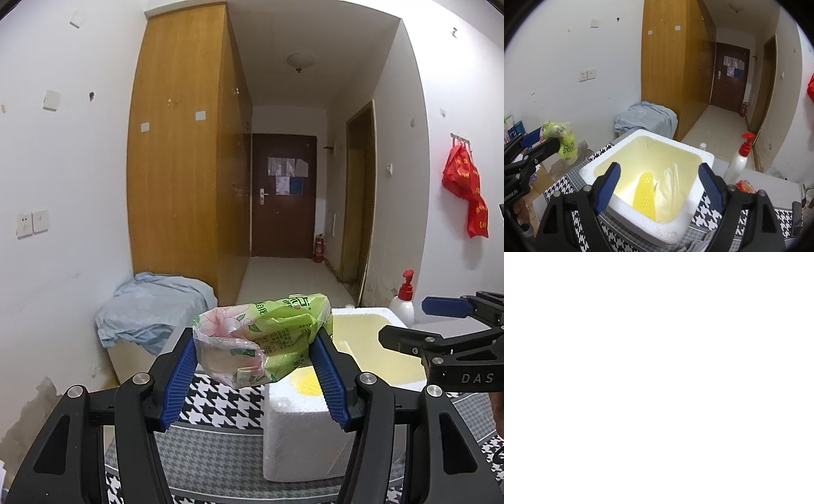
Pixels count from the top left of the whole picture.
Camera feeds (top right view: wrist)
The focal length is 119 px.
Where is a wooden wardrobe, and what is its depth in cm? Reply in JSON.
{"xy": [668, 68], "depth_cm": 120.0}
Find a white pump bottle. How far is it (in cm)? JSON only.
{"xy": [739, 161], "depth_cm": 22.0}
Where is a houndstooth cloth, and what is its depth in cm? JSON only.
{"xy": [703, 210], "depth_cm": 24.6}
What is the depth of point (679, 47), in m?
1.017
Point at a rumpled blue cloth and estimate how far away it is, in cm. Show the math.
Position in the image: (647, 116)
Edge pixels: (615, 117), (677, 120)
Apparent size = √((677 - 615)² + (120 - 117)²) = 62 px
Real size ≈ 72.5 cm
Distance from the camera = focal length · real size / apparent size = 119 · 72.5 / 62 = 139.2 cm
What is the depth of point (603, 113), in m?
1.150
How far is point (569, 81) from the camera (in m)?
0.705
